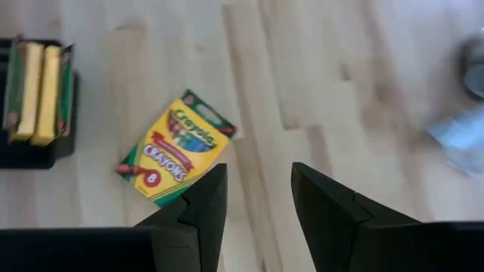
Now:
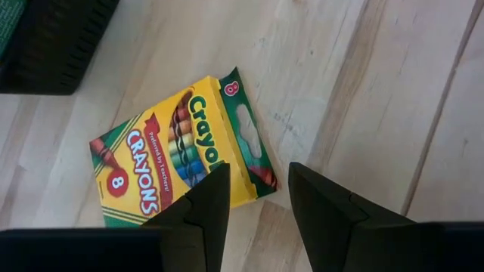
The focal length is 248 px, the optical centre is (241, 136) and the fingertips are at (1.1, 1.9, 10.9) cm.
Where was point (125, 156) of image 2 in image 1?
[149, 161]
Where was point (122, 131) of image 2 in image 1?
[137, 151]
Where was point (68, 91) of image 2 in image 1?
[70, 153]
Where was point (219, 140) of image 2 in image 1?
[200, 123]
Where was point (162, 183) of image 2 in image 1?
[181, 160]
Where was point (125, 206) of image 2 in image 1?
[164, 186]
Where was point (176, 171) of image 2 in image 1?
[186, 149]
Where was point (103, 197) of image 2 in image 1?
[147, 192]
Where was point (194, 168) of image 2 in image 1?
[195, 142]
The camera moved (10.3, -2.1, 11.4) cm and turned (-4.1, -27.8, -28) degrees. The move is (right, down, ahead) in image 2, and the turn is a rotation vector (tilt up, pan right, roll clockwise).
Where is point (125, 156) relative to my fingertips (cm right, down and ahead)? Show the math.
Match in image 1: (149, 161)
Lens distortion: small
With the camera's turn undone = (149, 161) rotated by (4.1, 27.8, 28) degrees = (272, 127)
Disparity in x = 272 − 125 = 147 px
Pixels from centre = 272 − 241 = 31 px
Depth = (focal length × move right − pixels from centre × move ahead) / disparity = (248 × 10.3 − 31 × 11.4) / 147 = (2554.4 − 353.4) / 147 = 2201 / 147 = 15.0 cm
Right of the camera = (x − centre x) × depth / focal length = (125 − 241) × 15.0 / 248 = -7.0 cm
Down from the camera = (y − centre y) × depth / focal length = (156 − 136) × 15.0 / 248 = 1.2 cm
From the fingertips = (right, down, depth) − fingertips = (-7.0, 1.2, 15.0) − (1.1, 1.9, 10.9) = (-8.1, -0.7, 4.1) cm
Between the fingers? no
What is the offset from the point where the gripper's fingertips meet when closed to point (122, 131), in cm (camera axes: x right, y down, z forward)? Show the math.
Match in image 1: (137, 151)
Lens distortion: small
With the camera's turn undone = (137, 151) rotated by (4.1, 27.8, 28) degrees = (267, 114)
Disparity in x = 267 − 122 = 145 px
Pixels from centre = 267 − 241 = 26 px
Depth = (focal length × move right − pixels from centre × move ahead) / disparity = (248 × 10.3 − 26 × 11.4) / 145 = (2554.4 − 296.4) / 145 = 2258 / 145 = 15.6 cm
Right of the camera = (x − centre x) × depth / focal length = (122 − 241) × 15.6 / 248 = -7.5 cm
Down from the camera = (y − centre y) × depth / focal length = (131 − 136) × 15.6 / 248 = -0.3 cm
From the fingertips = (right, down, depth) − fingertips = (-7.5, -0.3, 15.6) − (1.1, 1.9, 10.9) = (-8.6, -2.2, 4.7) cm
Between the fingers? no
